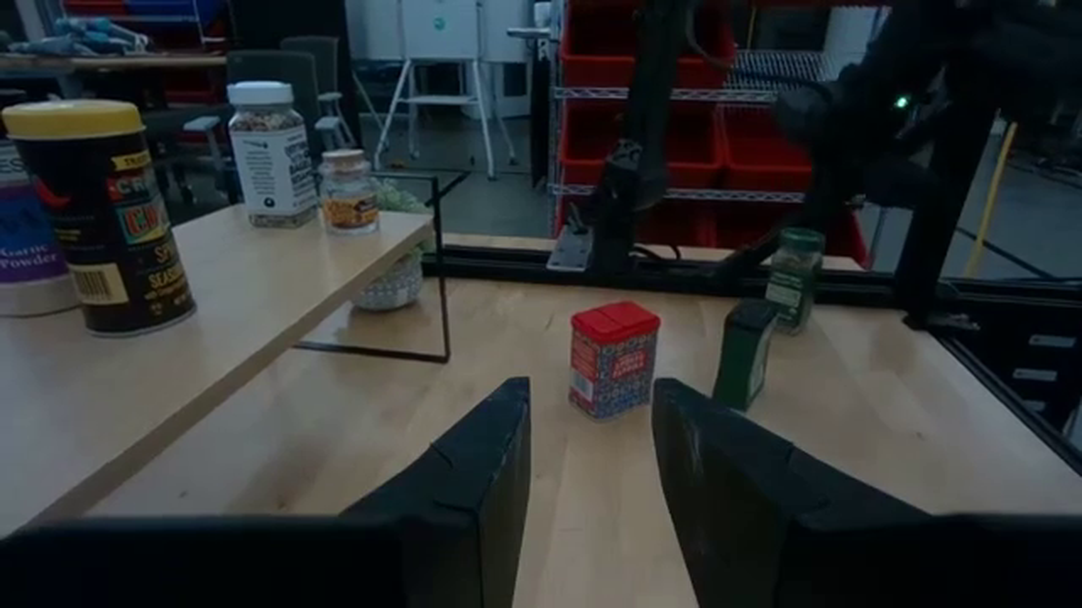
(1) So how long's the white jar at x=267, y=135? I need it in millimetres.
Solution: Approximately 109 millimeters.
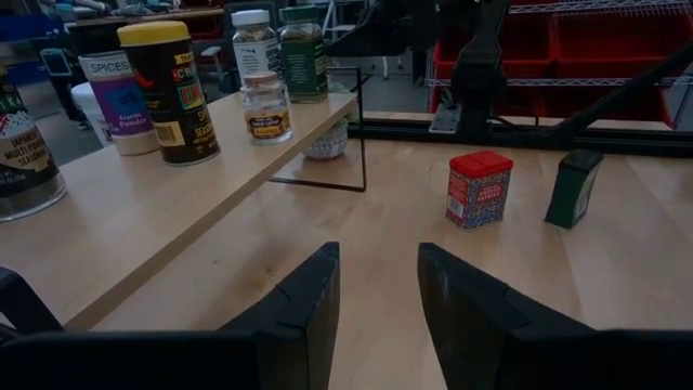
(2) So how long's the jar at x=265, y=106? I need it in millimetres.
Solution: Approximately 63 millimeters.
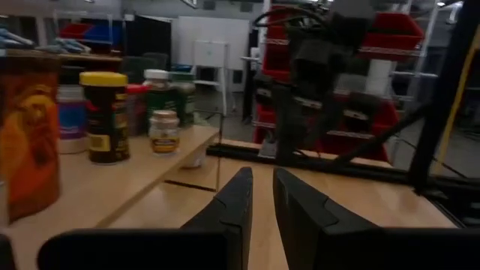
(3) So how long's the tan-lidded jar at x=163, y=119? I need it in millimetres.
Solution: Approximately 59 millimeters.
